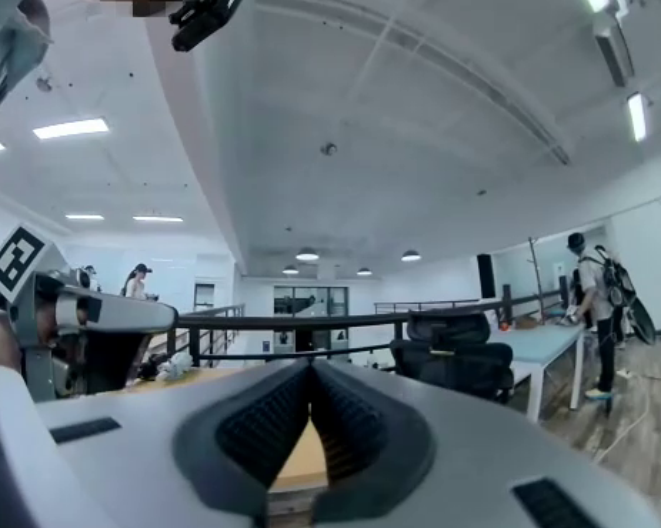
range to the surface at (x=189, y=296) - 4.80 m.
nearer of the surface at (x=446, y=184) and the surface at (x=152, y=103) - The surface at (x=152, y=103).
camera proximity the surface at (x=403, y=160) vs the surface at (x=126, y=300) - The surface at (x=126, y=300).
distance from camera to the surface at (x=123, y=156) - 2.69 m.
the surface at (x=221, y=300) range from camera - 5.22 m.
